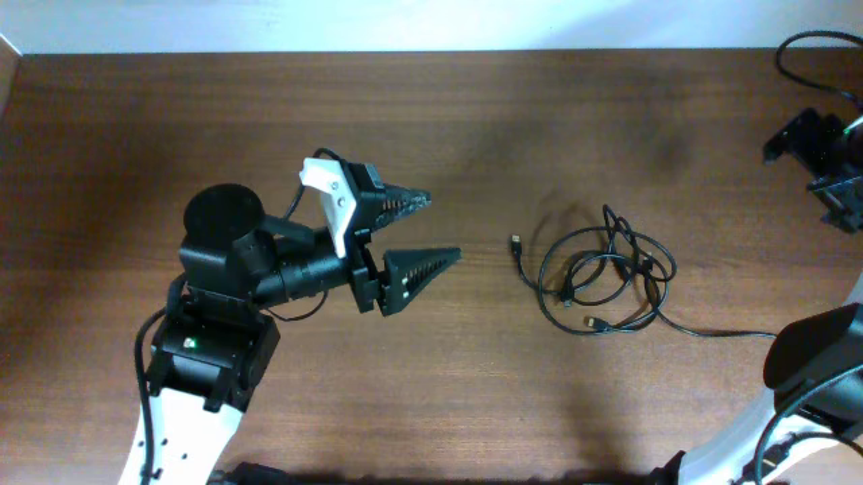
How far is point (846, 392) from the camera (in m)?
0.490
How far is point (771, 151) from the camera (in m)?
0.702
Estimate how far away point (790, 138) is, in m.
0.697
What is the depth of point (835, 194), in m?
0.664
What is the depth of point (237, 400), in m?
0.480
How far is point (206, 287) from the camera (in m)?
0.472
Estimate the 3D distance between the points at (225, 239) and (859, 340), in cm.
46.4
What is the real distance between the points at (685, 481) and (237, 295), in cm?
51.0
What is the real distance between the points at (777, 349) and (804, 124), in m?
0.302
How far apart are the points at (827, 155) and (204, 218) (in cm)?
62.5
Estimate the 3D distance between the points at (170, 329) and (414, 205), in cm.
24.6
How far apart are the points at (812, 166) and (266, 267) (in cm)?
58.3
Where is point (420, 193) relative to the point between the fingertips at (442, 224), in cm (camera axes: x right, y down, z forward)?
-2.2, -3.0, 1.3
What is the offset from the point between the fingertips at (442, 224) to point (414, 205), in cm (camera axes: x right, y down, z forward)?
-2.7, -1.9, 2.3
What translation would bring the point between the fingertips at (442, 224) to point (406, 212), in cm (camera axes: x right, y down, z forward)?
-3.5, -1.3, 2.7
